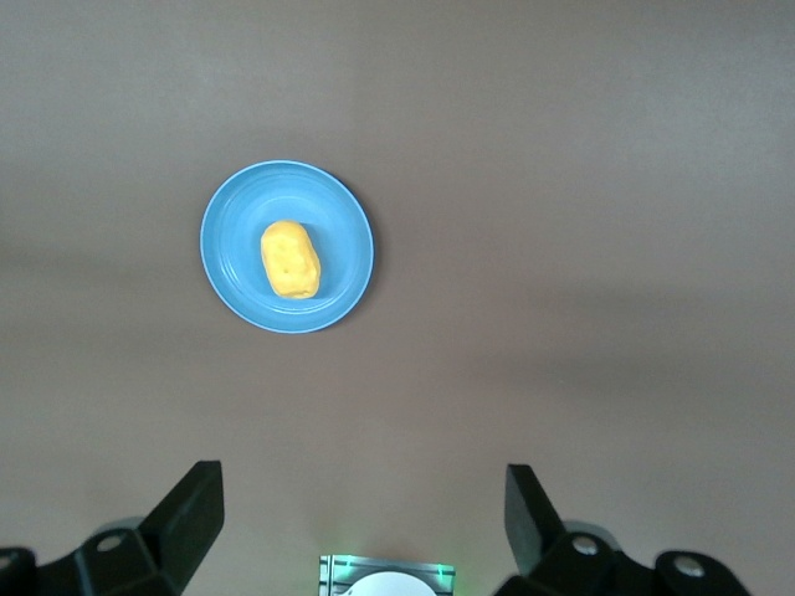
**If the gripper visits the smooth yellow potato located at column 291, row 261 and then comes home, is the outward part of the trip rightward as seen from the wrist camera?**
no

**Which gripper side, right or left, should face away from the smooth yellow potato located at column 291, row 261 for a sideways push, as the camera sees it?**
right

